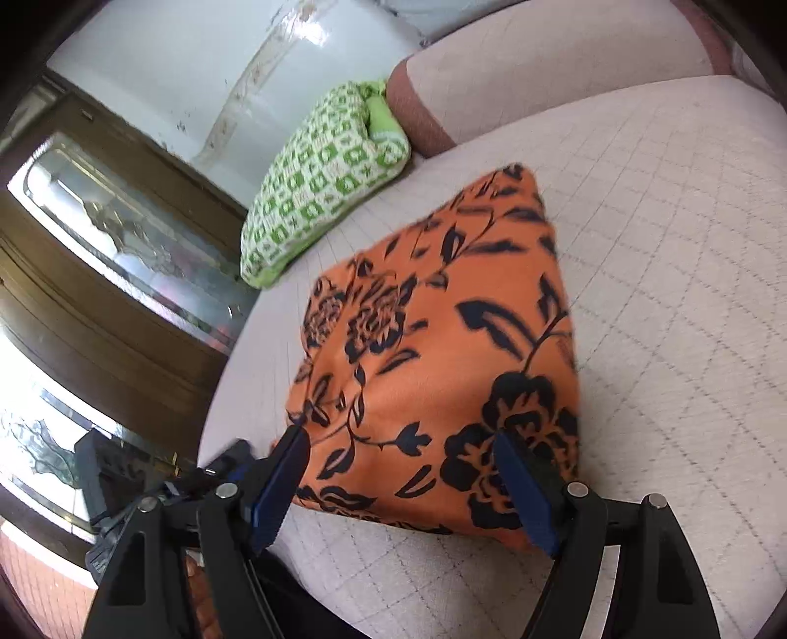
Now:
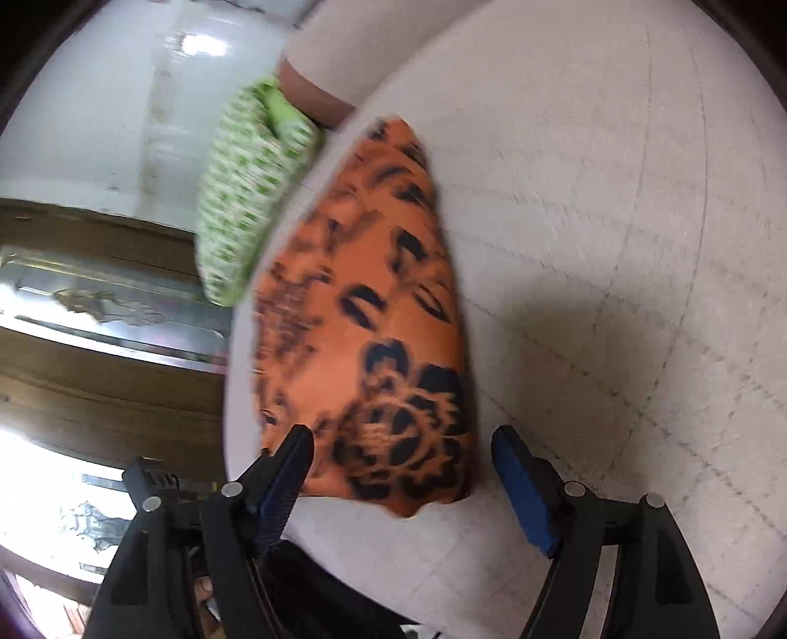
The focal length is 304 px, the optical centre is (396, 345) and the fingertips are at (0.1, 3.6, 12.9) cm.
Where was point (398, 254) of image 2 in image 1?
[543, 295]
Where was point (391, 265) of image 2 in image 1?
[538, 302]
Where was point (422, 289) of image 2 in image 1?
[565, 340]
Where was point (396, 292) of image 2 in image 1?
[544, 332]
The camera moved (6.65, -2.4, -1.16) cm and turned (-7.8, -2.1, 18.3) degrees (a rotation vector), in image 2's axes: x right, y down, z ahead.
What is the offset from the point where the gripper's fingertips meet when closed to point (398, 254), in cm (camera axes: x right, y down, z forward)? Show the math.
In image 1: (543, 295)
Lens distortion: too large to triangulate
Depth by eye ≈ 14.9 cm
Right of the camera = (x − centre x) × depth ÷ focal length = (398 − 396) × 14.9 ÷ 304 = 0.1 cm
Down from the camera = (y − centre y) × depth ÷ focal length = (254 − 345) × 14.9 ÷ 304 = -4.5 cm
Offset = (right, down, depth) − fingertips = (0.1, -4.5, 14.9) − (0.1, 3.6, 12.9) = (0.0, -8.1, 2.0) cm
Is that point where the fingertips would close? no
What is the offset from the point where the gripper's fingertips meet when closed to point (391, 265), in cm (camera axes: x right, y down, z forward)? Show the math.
In image 1: (538, 302)
Lens distortion: too large to triangulate
Depth by eye ≈ 14.9 cm
Right of the camera = (x − centre x) × depth ÷ focal length = (391 − 396) × 14.9 ÷ 304 = -0.2 cm
Down from the camera = (y − centre y) × depth ÷ focal length = (265 − 345) × 14.9 ÷ 304 = -3.9 cm
Offset = (right, down, depth) − fingertips = (-0.2, -3.9, 14.9) − (0.1, 3.6, 12.9) = (-0.3, -7.5, 2.0) cm
Is that point where the fingertips would close? no
